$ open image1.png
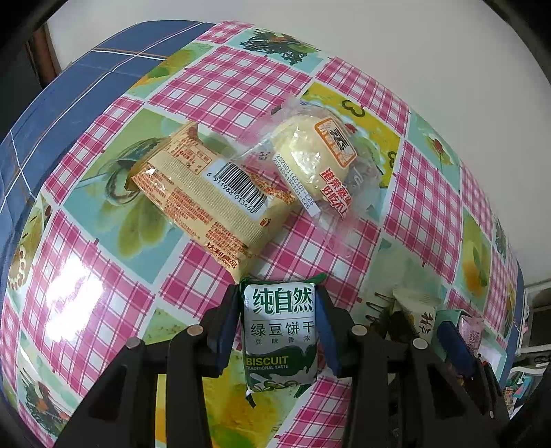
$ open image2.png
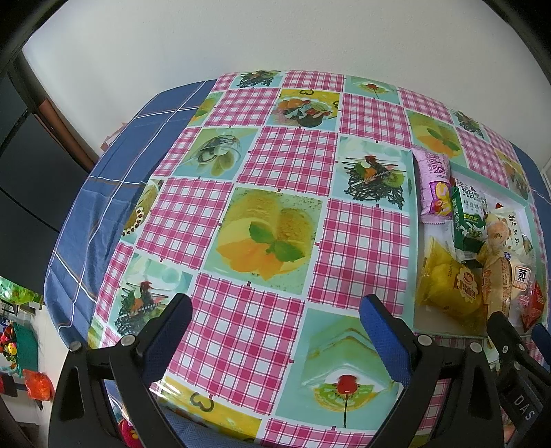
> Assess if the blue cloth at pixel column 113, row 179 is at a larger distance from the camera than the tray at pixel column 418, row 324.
Yep.
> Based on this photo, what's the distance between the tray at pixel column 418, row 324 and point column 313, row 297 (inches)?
4.6 inches.
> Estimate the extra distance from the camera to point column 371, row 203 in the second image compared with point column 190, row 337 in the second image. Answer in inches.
1.5 inches.
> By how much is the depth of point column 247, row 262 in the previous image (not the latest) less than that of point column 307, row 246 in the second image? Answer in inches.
4.2 inches.
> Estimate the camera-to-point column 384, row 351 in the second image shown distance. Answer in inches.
3.0 inches.
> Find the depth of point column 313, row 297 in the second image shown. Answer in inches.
7.9 inches.
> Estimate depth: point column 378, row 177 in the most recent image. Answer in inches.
9.8 inches.
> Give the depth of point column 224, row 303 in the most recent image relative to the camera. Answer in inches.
8.3 inches.
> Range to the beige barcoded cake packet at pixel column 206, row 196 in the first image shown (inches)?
4.3 inches.
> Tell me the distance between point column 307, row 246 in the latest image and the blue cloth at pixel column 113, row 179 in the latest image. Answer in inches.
16.3 inches.
